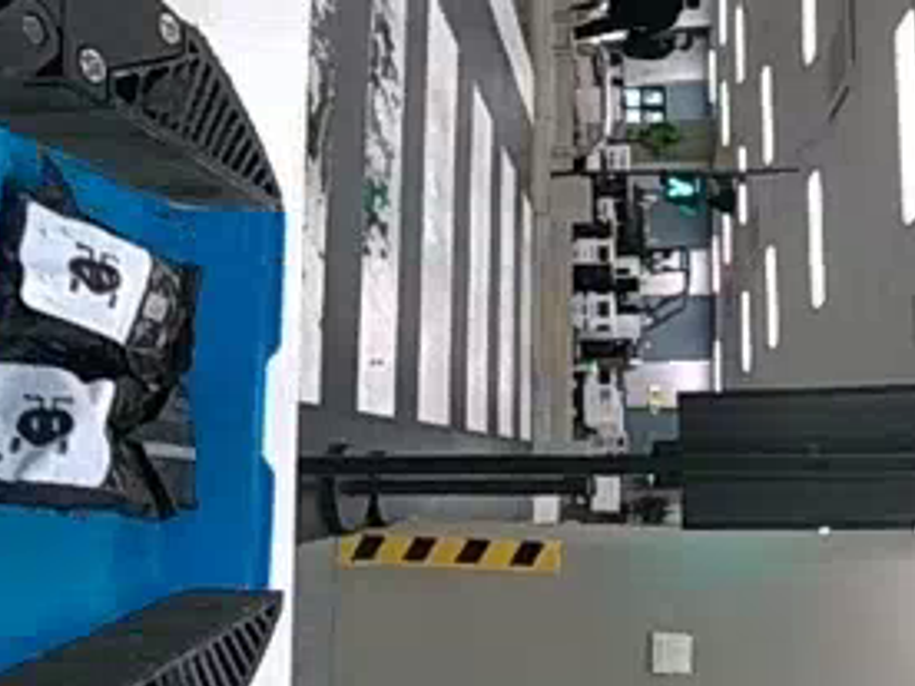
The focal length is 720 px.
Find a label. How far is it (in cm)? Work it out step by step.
Pixel: (84, 270)
Endpoints: (20, 250), (140, 298)
Size in the image = √((140 − 20)² + (298 − 250)²) = 129 px
Real size ≈ 6.3 cm
Depth = focal length × real size / size in the image = 720 × 6.3 / 129 = 35.2 cm
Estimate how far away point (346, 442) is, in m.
2.65
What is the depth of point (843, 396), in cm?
173.4
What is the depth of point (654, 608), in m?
2.36
